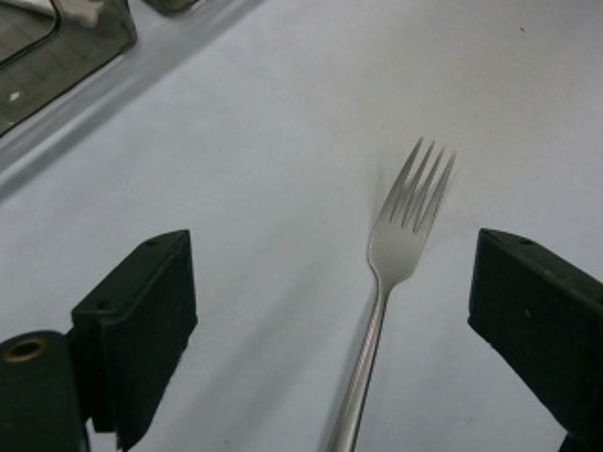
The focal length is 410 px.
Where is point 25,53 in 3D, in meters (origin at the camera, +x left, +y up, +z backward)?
(0.109, 0.068, -0.159)

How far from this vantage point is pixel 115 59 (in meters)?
0.201

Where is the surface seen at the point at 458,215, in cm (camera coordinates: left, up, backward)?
(-7.5, 0.5, -19.4)

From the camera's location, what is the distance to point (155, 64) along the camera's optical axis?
203 mm

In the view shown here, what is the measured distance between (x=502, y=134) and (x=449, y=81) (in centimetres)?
4.0

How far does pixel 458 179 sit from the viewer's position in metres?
0.200

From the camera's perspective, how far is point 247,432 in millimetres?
152

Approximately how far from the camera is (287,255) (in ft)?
0.583

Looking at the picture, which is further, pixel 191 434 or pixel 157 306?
pixel 191 434

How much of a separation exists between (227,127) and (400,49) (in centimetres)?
10.7

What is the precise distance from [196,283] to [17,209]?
8.2 centimetres

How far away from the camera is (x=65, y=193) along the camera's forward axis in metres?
0.175

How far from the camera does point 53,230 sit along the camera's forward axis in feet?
0.555

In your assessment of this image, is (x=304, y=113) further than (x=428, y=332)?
Yes

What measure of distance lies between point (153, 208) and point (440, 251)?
129mm

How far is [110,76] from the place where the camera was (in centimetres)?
19.7

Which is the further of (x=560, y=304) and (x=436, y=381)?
(x=436, y=381)
